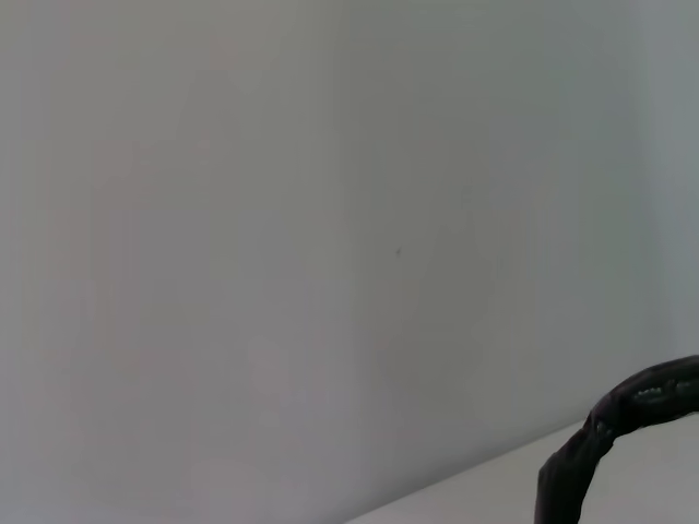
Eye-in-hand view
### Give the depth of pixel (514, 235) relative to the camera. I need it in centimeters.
approximately 47.9cm

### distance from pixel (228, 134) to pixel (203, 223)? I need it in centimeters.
approximately 5.3cm

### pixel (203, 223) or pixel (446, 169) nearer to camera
pixel (203, 223)

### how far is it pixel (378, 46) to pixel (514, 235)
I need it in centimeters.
approximately 16.6cm

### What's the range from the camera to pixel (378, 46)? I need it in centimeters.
approximately 41.5cm

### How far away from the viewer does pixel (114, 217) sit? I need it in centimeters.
approximately 35.7cm

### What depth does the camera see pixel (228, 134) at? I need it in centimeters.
approximately 38.1cm

